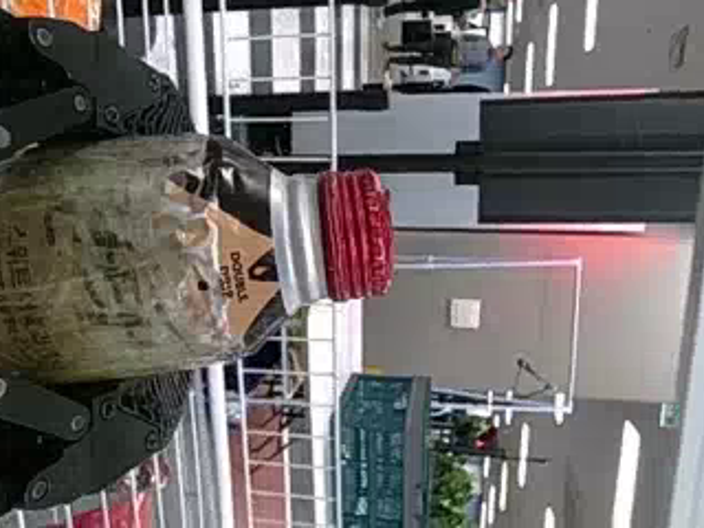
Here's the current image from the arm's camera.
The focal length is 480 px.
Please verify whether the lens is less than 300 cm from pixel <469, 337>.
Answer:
yep
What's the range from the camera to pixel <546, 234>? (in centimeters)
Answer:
190.7 cm
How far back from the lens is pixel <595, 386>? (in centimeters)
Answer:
193.0 cm
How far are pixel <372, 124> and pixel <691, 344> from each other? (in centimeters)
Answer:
181.7 cm
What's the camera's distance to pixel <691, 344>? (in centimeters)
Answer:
31.0 cm
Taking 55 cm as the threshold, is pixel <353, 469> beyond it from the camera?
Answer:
yep
